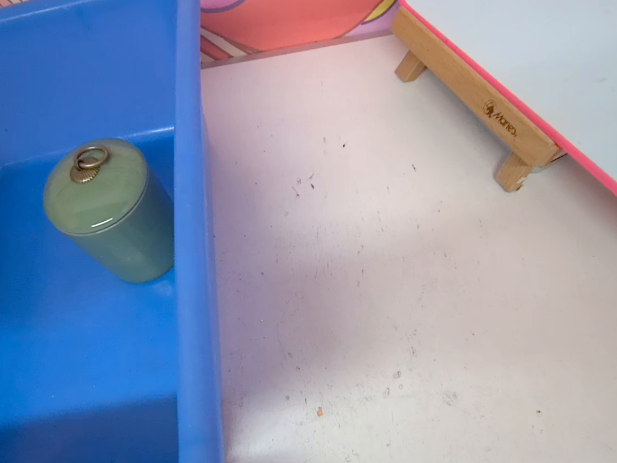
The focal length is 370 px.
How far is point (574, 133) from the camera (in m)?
0.279
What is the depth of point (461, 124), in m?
0.371
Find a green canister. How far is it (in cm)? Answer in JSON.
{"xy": [108, 204], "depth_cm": 26.6}
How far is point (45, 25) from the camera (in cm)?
32.1
